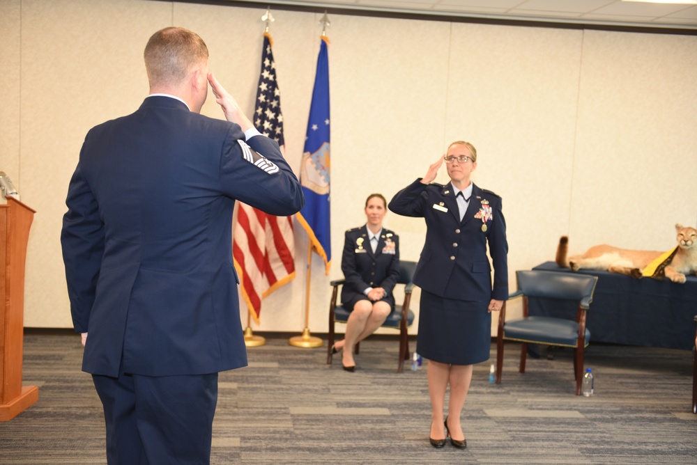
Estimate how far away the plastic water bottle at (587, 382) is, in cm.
510.5
